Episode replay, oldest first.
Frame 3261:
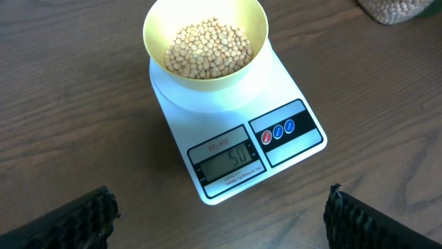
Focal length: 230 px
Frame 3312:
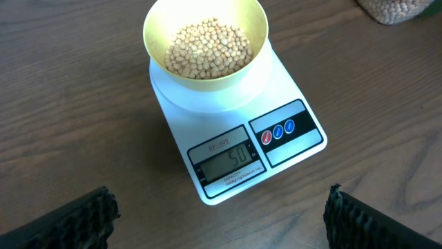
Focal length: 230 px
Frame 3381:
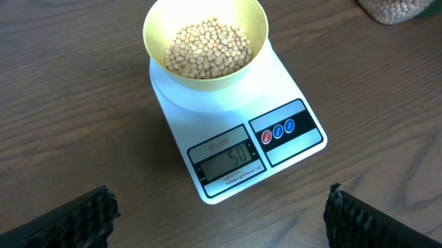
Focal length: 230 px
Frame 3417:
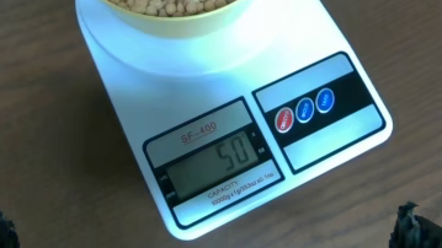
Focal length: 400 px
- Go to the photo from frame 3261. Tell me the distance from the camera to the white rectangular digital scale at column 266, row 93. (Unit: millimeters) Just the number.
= 255
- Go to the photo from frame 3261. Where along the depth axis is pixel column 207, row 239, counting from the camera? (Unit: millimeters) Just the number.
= 225
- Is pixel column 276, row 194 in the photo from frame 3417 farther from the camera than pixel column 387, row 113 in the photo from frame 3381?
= no
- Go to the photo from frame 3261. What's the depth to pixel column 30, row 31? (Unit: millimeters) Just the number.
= 314
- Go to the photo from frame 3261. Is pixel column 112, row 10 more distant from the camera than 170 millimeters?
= yes
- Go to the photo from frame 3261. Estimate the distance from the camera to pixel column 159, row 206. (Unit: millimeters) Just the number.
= 235
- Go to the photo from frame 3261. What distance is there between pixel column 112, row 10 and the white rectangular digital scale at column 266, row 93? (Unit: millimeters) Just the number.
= 261
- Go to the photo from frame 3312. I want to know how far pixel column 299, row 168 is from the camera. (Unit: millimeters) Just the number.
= 250
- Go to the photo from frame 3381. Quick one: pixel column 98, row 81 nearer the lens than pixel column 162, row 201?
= no
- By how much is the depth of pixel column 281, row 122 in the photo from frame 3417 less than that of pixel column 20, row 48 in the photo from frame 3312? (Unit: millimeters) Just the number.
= 60
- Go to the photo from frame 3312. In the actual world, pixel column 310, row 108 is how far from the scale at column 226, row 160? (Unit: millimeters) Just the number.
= 112
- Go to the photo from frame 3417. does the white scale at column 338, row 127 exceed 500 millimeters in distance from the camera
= no
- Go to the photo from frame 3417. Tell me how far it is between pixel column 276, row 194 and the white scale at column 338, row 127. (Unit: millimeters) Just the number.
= 57
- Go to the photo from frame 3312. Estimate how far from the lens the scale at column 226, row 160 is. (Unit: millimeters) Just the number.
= 233
